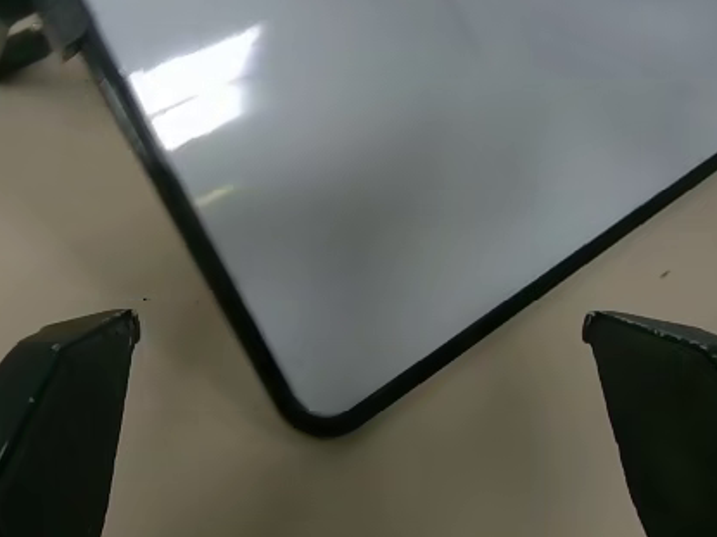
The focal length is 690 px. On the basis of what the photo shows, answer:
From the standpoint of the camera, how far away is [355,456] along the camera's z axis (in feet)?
0.42

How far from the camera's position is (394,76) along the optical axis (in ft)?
0.48

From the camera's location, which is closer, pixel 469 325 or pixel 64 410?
pixel 64 410

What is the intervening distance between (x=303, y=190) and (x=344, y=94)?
2.4 cm

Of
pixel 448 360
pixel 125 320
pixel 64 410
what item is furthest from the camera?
pixel 448 360

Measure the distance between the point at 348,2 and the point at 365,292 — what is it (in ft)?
0.20

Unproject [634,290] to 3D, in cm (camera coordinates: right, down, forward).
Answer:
(6.4, 0.5, 16.2)

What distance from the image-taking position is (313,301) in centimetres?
13.1

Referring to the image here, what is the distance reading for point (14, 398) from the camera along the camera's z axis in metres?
0.07

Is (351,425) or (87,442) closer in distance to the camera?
(87,442)

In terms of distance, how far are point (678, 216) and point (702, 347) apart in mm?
106

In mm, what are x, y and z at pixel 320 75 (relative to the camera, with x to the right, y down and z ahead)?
(-8, -40, 140)

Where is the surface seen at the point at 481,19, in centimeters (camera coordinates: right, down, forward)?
(2.8, -5.7, 15.8)

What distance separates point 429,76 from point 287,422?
8.0 cm

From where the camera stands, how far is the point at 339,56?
14.2 cm

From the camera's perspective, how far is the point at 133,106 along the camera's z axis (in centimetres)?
12.4

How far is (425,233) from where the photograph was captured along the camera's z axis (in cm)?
14.5

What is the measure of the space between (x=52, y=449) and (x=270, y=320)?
0.06 metres

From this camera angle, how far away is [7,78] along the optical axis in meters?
0.14

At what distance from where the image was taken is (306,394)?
128mm

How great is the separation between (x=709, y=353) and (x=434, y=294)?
0.07 m

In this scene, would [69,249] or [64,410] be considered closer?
[64,410]

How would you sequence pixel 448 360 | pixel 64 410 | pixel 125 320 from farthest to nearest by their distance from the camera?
pixel 448 360
pixel 125 320
pixel 64 410
